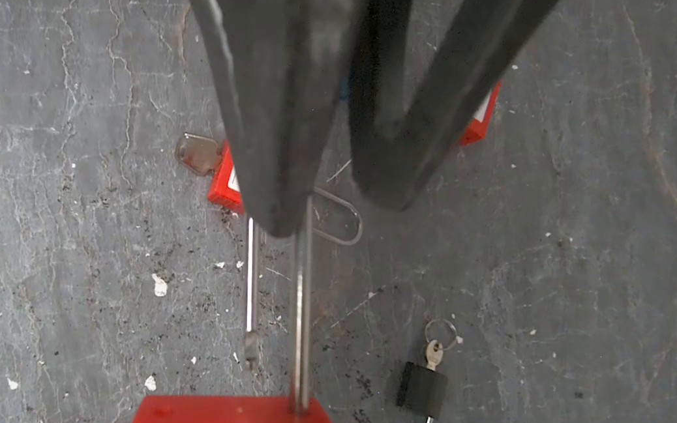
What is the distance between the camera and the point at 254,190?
roughly 3.0 inches
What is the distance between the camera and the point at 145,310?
roughly 8.9 inches
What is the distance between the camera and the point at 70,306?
roughly 8.1 inches
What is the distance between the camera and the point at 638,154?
roughly 18.1 inches
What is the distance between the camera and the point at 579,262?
roughly 16.0 inches
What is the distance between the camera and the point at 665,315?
roughly 17.8 inches
